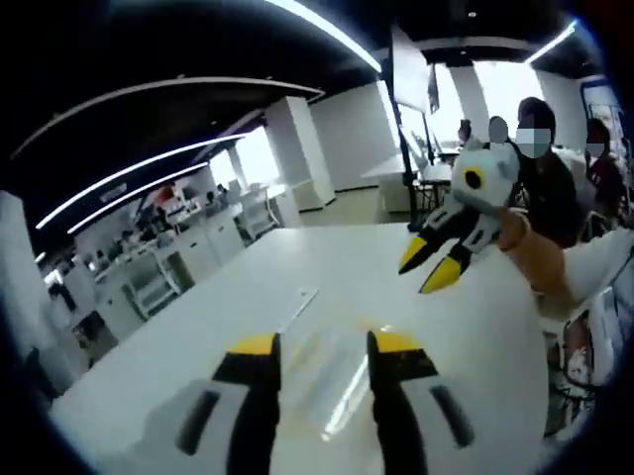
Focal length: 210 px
Input: Estimate, in the real 3D scene, the distance from the white table at <298, 287> to pixel <227, 132>. (Unit: millimeters) A rough figure will do.
Output: 5868
Input: How far off is the thin pale strip at <301, 309> from whoever took this picture, in millimeters? A rough figure will do.
Output: 524
Input: How far away from the viewer does the white table at <298, 287> sit, in millimeters? A rough figure will do.
Output: 626
Input: Distance of the storage box at <332, 380> from the lens, in millimeters? A rough figure will do.
Output: 307
Input: Which is closer to where the photo was taken from, pixel <250, 111> or pixel <259, 181>?
Output: pixel <250, 111>
Input: Answer this for the image: pixel <229, 347> closer to the camera than pixel <385, 259>?
Output: yep
Input: From the storage box at <332, 380>, how far is the thin pale strip at <301, 309>, in millimeters? A rough figure will do.
Output: 238
Input: depth check: pixel <227, 132> beyond pixel <414, 305>?
Output: yep
